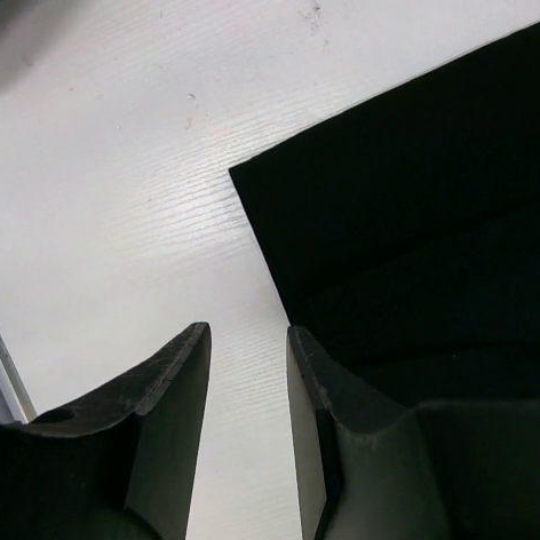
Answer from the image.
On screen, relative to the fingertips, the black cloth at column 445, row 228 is higher.
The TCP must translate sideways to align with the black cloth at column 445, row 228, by 12.3 centimeters to the right.
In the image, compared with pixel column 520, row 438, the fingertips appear higher.
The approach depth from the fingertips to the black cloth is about 13.1 centimeters.
